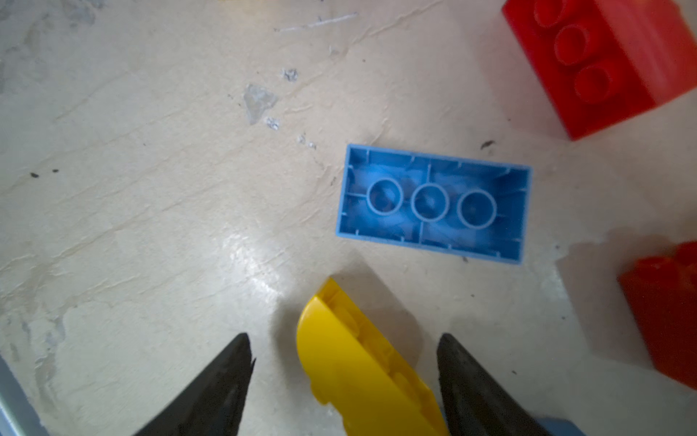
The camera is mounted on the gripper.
The yellow arched brick located at (358, 370), left or right of the fingertips, and how much in millimeters? A rough figure will do. Don't use digits. -> four millimetres right
The blue brick located at (434, 203), left or right of the fingertips, and how much in millimeters? A rough figure will do. Don't use digits. -> thirty-four millimetres right
What vertical correction in the tool frame aligns the tool tip with the blue brick located at (434, 203) in millimeters? A rough figure will do. Don't use digits. -> forty-nine millimetres up
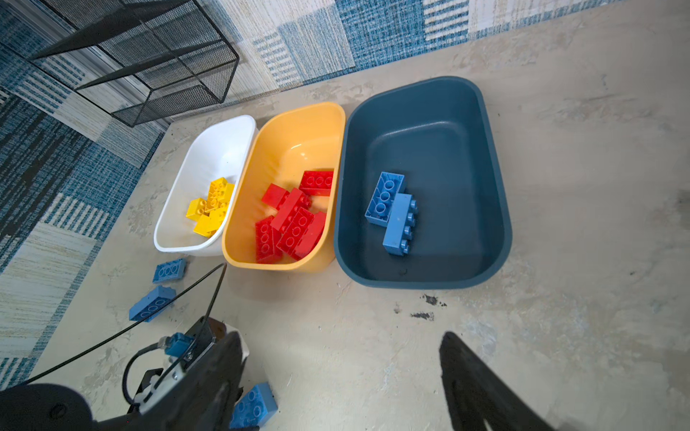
The tubs located at (291, 127), left or right of the fingertips, and how much in millimeters? A rough figure will do. Don't use digits. -> eighty-eight millimetres left
What vertical correction in the tool frame aligns the tool tip with the tubs located at (291, 127) in millimeters? A rough figure will do. Don't use digits. -> twenty-six millimetres up
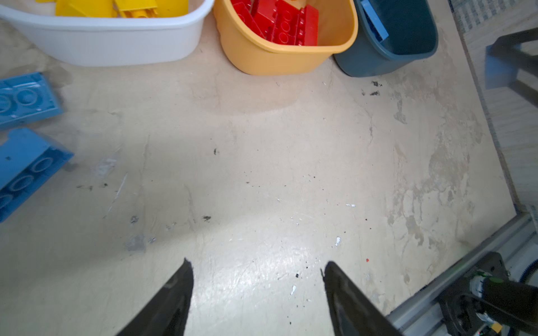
The orange tub located at (276, 58), left or right of the fingertips, and how much in millimeters? A rough figure will do. Don't use digits. -> sixteen millimetres right
What vertical correction in the tool frame aligns the tool tip with the orange tub located at (276, 58) in millimeters? A rough figure will do. Don't use digits. -> ninety-one millimetres up
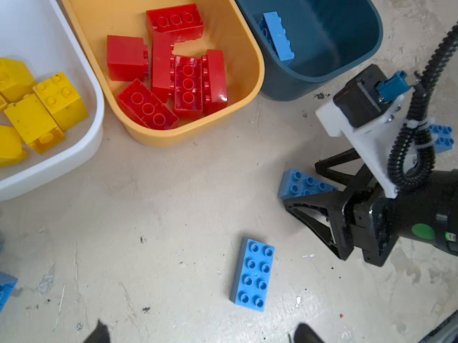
The teal tub located at (327, 1), left or right of the fingertips, and how much in millimeters? A rough figure will do. Don't use digits. -> one hundred seventy-four millimetres right
What vertical correction in the tool frame aligns the tool tip with the teal tub located at (327, 1) in millimeters? A rough figure will do. Don't use digits. -> one hundred forty-three millimetres up
